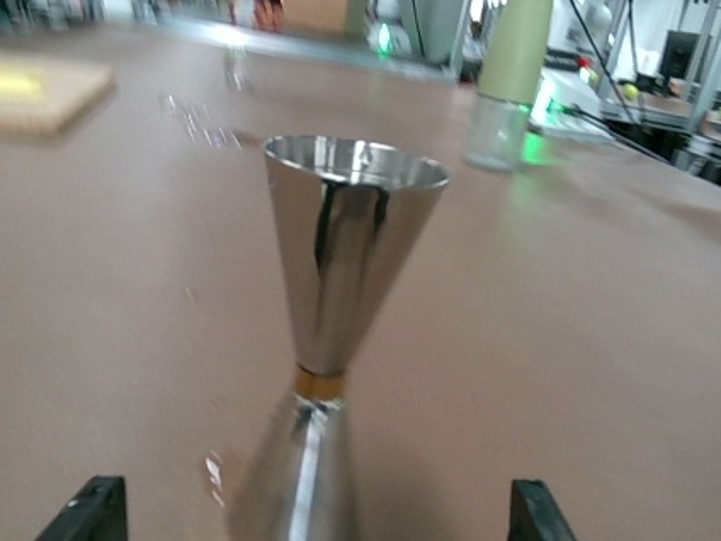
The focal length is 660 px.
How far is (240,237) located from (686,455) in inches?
10.88

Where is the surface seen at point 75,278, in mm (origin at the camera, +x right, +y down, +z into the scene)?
(-142, 4, 327)

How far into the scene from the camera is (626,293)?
46.4 centimetres

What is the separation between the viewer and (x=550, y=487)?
0.24 meters

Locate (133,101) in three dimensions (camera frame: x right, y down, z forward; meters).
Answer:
(-0.269, -0.201, 0.772)

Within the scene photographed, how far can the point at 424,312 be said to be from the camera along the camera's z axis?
0.37 m

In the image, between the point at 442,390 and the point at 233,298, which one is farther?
the point at 233,298

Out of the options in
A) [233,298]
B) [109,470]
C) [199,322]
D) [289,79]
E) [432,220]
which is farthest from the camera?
[289,79]

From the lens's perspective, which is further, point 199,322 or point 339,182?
point 199,322

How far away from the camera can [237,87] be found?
1035 mm

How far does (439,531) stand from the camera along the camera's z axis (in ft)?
0.70

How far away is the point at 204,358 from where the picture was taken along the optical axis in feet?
0.93

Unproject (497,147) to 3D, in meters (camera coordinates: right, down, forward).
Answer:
(0.164, -0.149, 0.787)

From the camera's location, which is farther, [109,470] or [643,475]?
[643,475]

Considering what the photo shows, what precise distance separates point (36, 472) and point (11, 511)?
1.7cm

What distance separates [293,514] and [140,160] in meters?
0.41

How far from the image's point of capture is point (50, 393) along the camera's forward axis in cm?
23.9

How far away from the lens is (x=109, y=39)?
1318mm

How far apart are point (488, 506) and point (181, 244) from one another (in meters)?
0.24

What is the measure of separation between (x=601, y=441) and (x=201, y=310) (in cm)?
19.1

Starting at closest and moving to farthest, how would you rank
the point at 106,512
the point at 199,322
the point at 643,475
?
the point at 106,512 < the point at 643,475 < the point at 199,322

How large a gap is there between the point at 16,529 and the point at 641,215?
26.54 inches

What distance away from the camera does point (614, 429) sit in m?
0.29
